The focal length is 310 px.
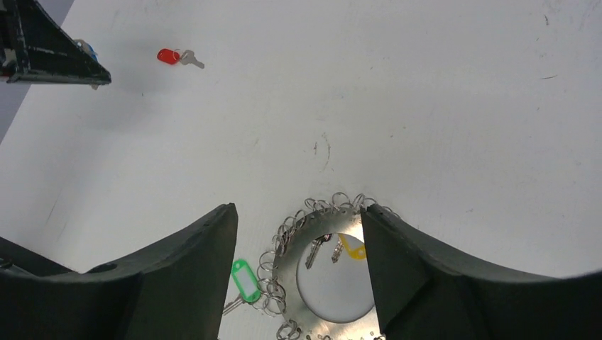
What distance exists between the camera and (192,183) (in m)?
0.400

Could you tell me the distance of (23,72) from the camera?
27.9 cm

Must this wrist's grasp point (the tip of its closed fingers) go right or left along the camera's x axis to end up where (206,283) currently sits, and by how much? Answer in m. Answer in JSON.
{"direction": "left", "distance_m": 0.032}

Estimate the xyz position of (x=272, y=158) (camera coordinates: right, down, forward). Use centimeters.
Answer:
(-3.5, -1.7, 37.3)

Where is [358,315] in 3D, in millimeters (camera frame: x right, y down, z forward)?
(55, 138, 294)

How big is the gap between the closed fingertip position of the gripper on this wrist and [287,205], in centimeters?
20.2

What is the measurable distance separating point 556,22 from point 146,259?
1.387ft

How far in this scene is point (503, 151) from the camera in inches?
11.59

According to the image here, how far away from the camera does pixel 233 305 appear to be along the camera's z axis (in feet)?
1.100

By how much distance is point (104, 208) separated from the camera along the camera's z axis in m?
0.436

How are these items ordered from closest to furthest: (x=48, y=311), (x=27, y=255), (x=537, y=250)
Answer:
1. (x=48, y=311)
2. (x=537, y=250)
3. (x=27, y=255)

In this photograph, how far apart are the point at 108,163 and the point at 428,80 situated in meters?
0.456

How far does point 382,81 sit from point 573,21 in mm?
193

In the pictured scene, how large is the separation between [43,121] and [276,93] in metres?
0.449

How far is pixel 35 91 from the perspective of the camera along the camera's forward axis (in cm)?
57.5

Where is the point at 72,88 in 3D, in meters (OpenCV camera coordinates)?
(-0.408, -0.150, 0.541)

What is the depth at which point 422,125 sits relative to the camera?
326 mm

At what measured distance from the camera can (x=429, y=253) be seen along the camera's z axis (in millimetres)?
83

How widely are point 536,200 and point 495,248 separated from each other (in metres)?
0.057

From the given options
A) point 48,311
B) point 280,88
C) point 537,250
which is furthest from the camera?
point 280,88

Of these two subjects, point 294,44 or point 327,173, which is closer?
point 327,173

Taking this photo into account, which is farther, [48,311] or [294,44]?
[294,44]

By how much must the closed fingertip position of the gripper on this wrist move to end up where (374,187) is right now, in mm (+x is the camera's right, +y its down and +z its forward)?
(78, -2, 175)

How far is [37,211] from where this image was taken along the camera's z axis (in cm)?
47.8

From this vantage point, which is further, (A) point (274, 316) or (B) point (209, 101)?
(B) point (209, 101)

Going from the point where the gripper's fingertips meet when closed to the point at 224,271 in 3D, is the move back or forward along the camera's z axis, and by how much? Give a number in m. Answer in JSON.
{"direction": "back", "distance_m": 0.020}

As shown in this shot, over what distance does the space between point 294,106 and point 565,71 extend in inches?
11.10
